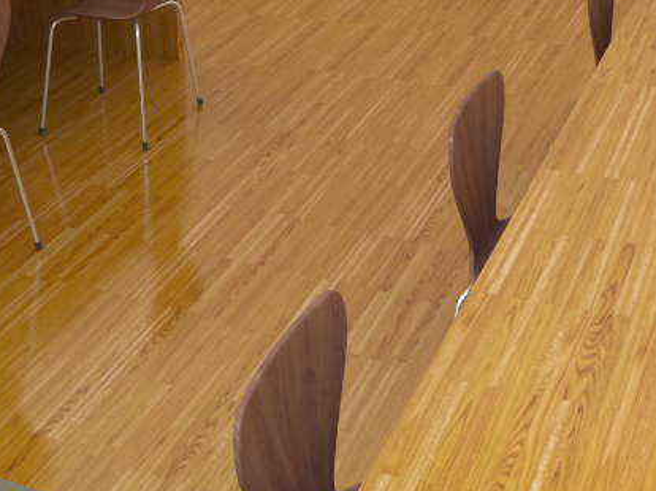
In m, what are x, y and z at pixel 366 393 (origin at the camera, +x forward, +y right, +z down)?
(3.00, 0.08, 0.31)

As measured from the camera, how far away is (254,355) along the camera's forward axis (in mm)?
3134

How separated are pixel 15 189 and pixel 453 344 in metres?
2.24

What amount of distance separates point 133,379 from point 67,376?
0.15m

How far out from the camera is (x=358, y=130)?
4356 millimetres

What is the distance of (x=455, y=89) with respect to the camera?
4.69m

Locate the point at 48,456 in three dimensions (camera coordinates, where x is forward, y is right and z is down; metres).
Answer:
(2.77, -0.56, 0.42)

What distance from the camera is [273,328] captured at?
3.25 metres

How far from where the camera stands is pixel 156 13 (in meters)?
4.90

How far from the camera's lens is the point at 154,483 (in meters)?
2.69

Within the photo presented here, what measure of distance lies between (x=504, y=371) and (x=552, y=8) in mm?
3781

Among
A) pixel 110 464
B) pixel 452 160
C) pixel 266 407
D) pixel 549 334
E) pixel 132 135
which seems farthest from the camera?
pixel 132 135

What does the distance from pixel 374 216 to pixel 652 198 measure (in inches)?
56.0

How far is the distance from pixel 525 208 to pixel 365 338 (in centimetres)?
89

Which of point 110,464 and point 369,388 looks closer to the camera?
point 110,464

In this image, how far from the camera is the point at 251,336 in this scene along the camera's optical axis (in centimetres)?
321

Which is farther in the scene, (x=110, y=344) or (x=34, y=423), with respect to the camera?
(x=110, y=344)

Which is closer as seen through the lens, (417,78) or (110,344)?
(110,344)

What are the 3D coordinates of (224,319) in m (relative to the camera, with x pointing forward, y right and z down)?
(3.28, -0.24, 0.17)

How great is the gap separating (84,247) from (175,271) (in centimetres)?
28

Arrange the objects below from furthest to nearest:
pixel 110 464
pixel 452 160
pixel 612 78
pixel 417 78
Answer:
pixel 417 78 > pixel 612 78 > pixel 110 464 > pixel 452 160

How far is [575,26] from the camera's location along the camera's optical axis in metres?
5.30

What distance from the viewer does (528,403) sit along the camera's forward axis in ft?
6.11
